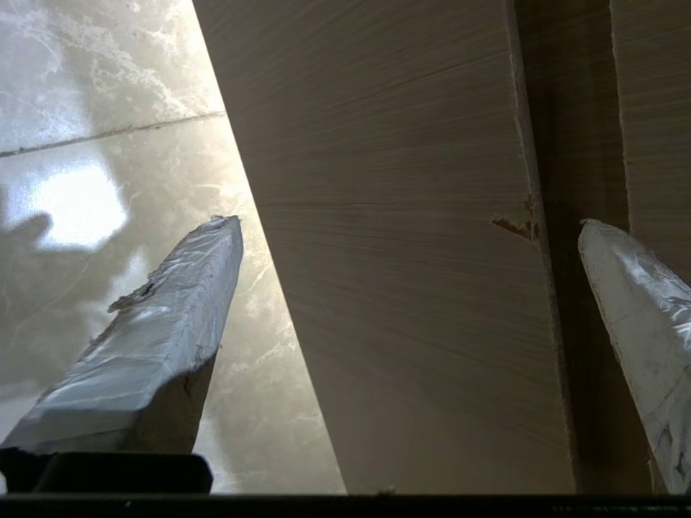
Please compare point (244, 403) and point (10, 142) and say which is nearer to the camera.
Point (10, 142).
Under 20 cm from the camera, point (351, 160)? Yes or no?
No.
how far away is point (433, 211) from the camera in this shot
20.3 cm.
